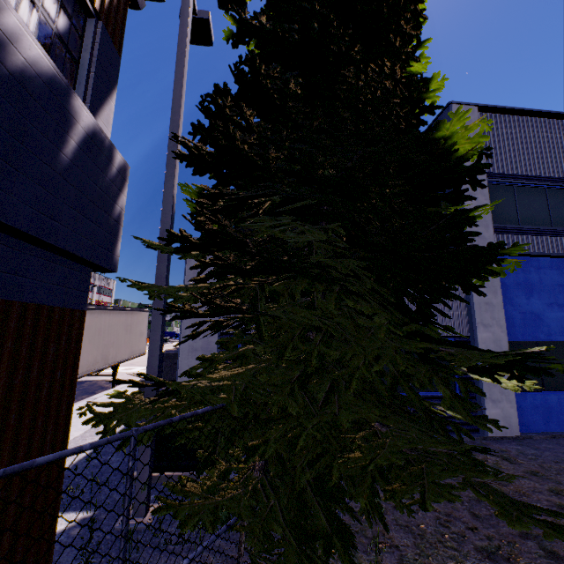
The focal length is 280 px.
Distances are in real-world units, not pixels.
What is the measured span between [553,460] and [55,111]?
10.3 meters

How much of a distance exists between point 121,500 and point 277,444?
3.87 m

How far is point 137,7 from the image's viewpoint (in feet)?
13.9

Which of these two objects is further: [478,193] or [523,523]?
[478,193]

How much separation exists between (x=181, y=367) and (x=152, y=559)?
3.81 meters

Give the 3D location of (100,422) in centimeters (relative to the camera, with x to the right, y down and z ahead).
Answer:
(-232, 179, 360)

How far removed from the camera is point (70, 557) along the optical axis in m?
3.45

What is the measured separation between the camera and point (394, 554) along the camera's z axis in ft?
11.9

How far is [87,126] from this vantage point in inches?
114

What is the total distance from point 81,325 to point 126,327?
13.1 m

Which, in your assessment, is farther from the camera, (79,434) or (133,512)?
(79,434)

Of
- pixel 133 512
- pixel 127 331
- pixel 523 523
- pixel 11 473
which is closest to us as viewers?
pixel 11 473

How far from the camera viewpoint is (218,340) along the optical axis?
15.3 ft

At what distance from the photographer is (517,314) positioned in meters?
8.32

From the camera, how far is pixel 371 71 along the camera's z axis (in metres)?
4.53

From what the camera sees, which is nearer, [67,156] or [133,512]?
[67,156]

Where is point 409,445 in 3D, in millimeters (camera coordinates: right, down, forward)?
(948, 1217, 2100)

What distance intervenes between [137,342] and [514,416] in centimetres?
1688

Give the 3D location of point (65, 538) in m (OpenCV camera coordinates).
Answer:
(-2.85, 3.37, 3.71)

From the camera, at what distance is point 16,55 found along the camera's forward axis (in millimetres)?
2029

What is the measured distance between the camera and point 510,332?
8.20 meters

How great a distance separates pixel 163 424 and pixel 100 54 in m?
4.29

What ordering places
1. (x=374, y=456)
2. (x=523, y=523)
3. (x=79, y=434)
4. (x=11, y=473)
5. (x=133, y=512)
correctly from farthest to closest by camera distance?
(x=79, y=434), (x=133, y=512), (x=523, y=523), (x=374, y=456), (x=11, y=473)
